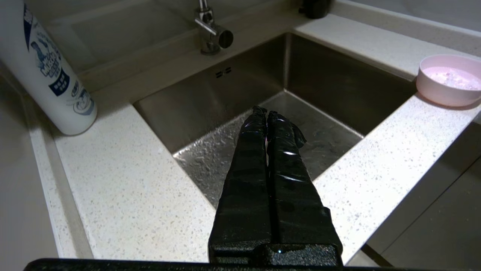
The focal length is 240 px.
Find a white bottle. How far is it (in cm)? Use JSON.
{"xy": [45, 71], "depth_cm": 37.5}
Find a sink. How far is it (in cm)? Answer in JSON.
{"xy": [211, 90], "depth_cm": 64.1}
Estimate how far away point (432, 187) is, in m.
0.61
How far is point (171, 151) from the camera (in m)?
0.66
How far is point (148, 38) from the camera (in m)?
0.58
